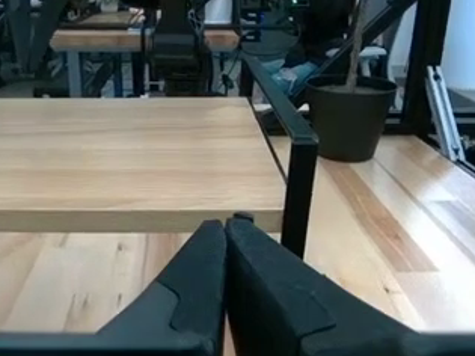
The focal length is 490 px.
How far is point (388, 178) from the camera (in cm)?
59.4
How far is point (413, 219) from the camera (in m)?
0.497
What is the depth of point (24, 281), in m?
0.399
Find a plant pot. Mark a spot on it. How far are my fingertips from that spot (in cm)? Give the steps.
Where the fingertips would meet: pixel (228, 241), depth ≈ 11.0 cm
Plant pot: pixel (349, 113), depth ≈ 62.1 cm
Forward = object depth − fingertip depth = 62.1 − 11.0 = 51.1 cm
Right of the fingertips ≈ 20.1 cm
Down from the fingertips ≈ -7.2 cm
Straight-line distance = √(forward² + right² + down²) = √(51.1² + 20.1² + (-7.2)²) = 55.4 cm
